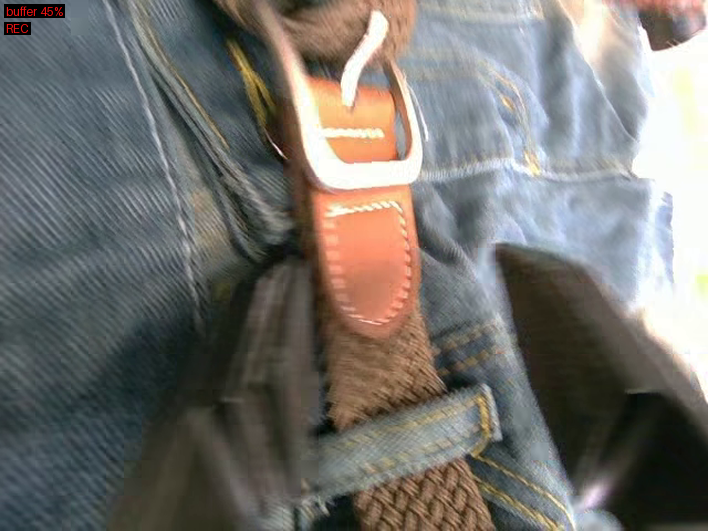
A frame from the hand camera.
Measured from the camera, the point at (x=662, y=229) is 9.0 inches away.
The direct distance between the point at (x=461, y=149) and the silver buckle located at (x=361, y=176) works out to 2.5 inches.
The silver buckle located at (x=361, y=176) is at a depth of 3.8 inches.
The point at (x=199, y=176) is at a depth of 3.6 inches.
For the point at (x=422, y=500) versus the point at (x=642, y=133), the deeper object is the point at (x=642, y=133).
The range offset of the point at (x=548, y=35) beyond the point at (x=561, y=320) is 5.2 inches.
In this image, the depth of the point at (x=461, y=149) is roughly 5.7 inches.
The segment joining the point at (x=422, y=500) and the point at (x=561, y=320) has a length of 2.0 inches.
